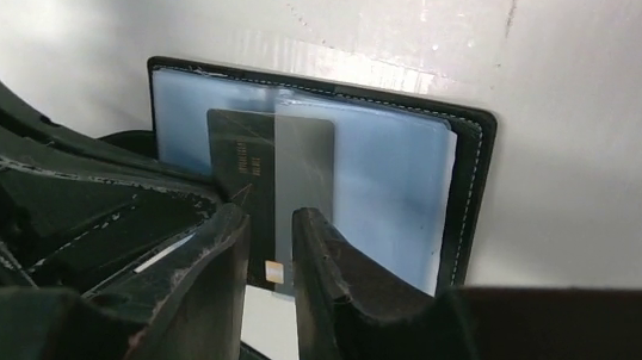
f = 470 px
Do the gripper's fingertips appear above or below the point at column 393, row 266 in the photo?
Above
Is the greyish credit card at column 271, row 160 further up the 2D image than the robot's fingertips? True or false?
True
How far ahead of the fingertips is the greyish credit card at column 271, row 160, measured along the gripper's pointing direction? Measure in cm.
4.1cm
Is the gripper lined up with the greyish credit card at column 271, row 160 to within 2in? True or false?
True
